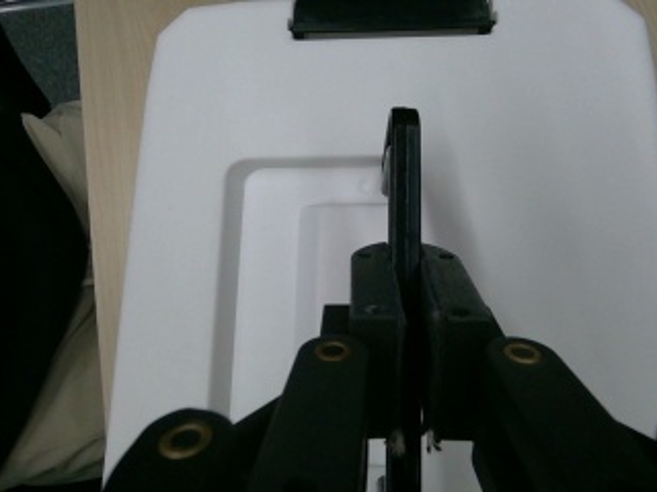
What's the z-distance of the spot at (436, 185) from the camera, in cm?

roughly 12.8 cm

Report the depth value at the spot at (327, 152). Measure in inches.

roughly 5.4 in

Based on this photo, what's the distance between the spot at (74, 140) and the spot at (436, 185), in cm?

roughly 46.7 cm

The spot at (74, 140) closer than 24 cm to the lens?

no

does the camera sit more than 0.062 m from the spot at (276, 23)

yes

